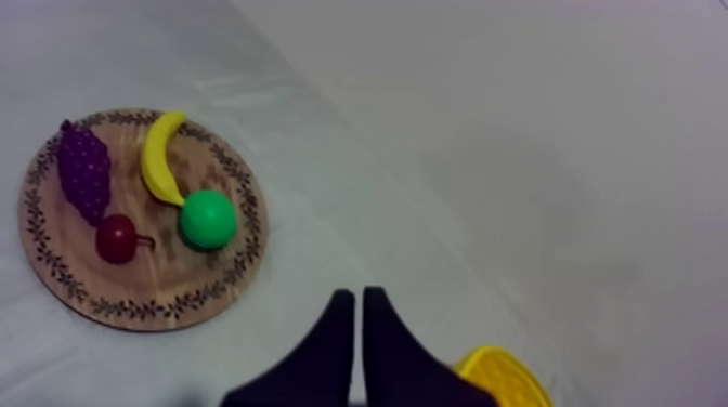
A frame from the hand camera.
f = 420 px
whats closer to the camera the surface at (44, 182) or the surface at (503, 151)
A) the surface at (503, 151)
B) the surface at (44, 182)
-> B) the surface at (44, 182)
Checking: how far is the surface at (63, 28) from my camera right now?
A) 126 mm
B) 328 mm
C) 529 mm
D) 204 mm
-> C) 529 mm
Taking the surface at (104, 232) as the closer one, how much farther is the surface at (556, 178)?
A) 244 mm
B) 409 mm
C) 145 mm
-> A) 244 mm
Where along the depth axis is the surface at (242, 51), counting from the camera?
A) 2535 mm
B) 1371 mm
C) 742 mm
-> C) 742 mm
Need depth of the surface at (244, 55) from the camera.
A) 1202 mm
B) 1966 mm
C) 735 mm
D) 3213 mm
-> C) 735 mm
How far is the surface at (244, 55) located from the surface at (44, 182)?
A) 225 mm
B) 932 mm
C) 458 mm
D) 1897 mm
-> C) 458 mm
